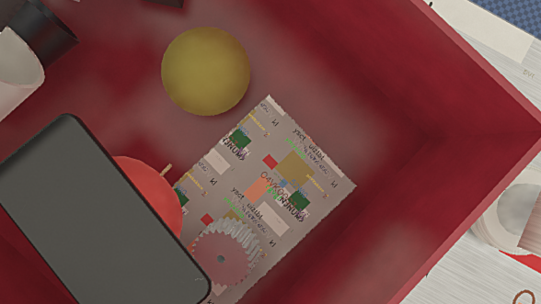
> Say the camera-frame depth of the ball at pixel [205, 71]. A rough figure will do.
0.46 m
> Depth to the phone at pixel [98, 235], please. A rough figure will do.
0.39 m
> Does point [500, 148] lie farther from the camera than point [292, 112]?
no
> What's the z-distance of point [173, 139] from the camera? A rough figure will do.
0.52 m
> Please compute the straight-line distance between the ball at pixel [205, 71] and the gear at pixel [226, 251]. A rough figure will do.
0.13 m
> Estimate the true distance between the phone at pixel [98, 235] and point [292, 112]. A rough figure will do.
0.20 m
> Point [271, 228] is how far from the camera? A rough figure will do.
0.49 m
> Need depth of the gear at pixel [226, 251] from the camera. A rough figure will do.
0.45 m
